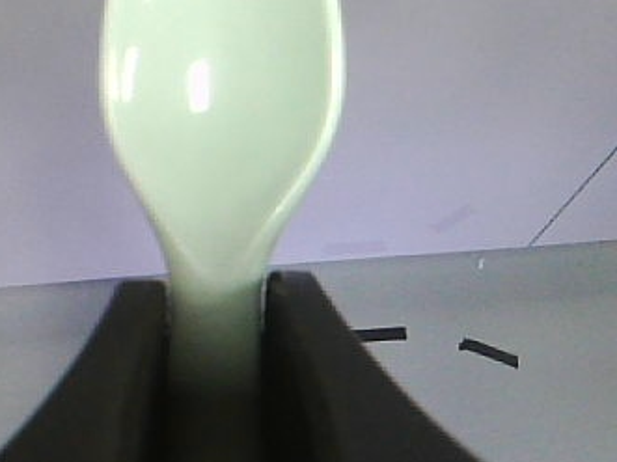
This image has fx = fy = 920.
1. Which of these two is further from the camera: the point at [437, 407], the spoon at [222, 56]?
The point at [437, 407] is the more distant one.
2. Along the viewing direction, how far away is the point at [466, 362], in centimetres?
133 cm from the camera.
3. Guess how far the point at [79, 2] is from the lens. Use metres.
The depth is 0.63 m.
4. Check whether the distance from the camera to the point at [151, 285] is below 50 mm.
no
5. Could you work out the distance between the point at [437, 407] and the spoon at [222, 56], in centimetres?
I'd say 122 cm.
